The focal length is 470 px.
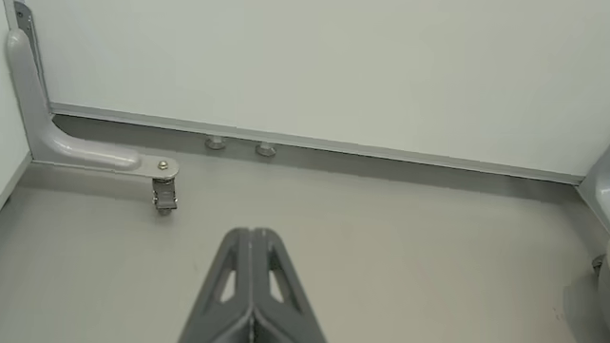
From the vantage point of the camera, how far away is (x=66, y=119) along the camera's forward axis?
2.783ft

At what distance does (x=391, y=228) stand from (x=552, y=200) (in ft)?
1.25

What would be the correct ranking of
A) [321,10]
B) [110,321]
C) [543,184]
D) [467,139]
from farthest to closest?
[543,184]
[467,139]
[321,10]
[110,321]

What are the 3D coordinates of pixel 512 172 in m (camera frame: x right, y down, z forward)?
(0.377, 0.005, 0.915)

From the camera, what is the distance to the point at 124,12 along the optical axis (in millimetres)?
706

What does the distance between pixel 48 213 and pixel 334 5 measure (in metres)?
0.54

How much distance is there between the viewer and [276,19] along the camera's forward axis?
2.384 ft

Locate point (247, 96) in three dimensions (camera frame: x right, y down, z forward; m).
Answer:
(-0.097, -0.124, 0.795)

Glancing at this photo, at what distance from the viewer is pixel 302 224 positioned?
0.79 m

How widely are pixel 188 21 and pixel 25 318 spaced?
48.8cm

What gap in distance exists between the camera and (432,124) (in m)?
0.84

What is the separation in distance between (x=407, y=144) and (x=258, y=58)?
302mm

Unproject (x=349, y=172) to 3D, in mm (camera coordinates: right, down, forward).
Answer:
(84, 3, 936)

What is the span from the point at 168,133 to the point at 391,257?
19.48 inches

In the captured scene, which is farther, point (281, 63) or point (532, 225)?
point (532, 225)

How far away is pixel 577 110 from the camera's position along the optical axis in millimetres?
838

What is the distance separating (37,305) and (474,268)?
0.67 metres

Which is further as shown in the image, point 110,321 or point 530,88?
point 530,88

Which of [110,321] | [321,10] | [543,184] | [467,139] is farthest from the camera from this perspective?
[543,184]

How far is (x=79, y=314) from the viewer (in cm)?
55.9

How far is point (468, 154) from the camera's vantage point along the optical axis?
881 mm

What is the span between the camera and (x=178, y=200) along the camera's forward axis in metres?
0.78

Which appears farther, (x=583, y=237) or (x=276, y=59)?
(x=583, y=237)
